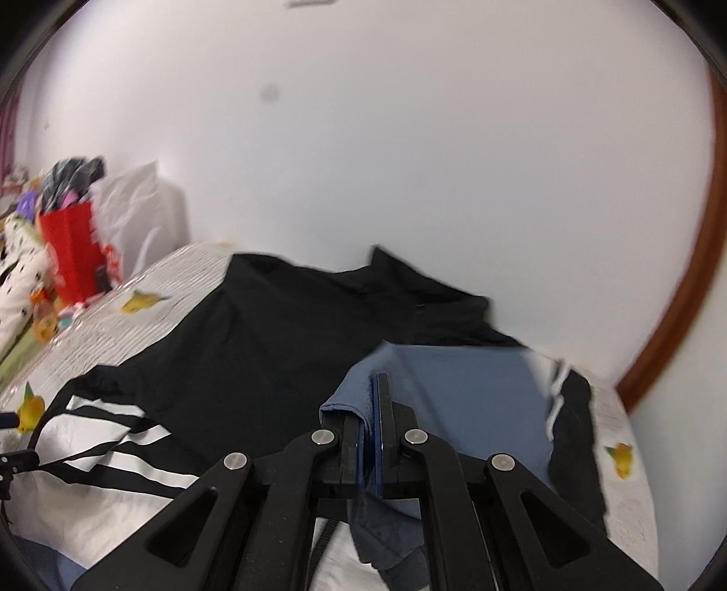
Point (206, 204) — depth?
1: 5 inches 2: 35 inches 3: 18 inches 4: 10 inches
Answer: 3
Quick one: depth of the plain white wall near (364, 159)?
1: 15 inches 2: 9 inches
Answer: 1
Find the depth of point (234, 257).
1: 27 inches 2: 91 inches 3: 50 inches 4: 15 inches
Answer: 4
Give me the range from the camera to point (555, 272).
1: 11 inches 2: 23 inches 3: 16 inches
Answer: 3
Which is farther out, point (159, 183) or point (325, 466)?
1: point (159, 183) 2: point (325, 466)
Answer: 1
point (244, 286) or point (244, 519) nearer to camera
1: point (244, 286) 2: point (244, 519)
Answer: 2
How distant is the plain white wall near (364, 159) from point (555, 272)?
1: 14 inches 2: 27 inches
Answer: 1
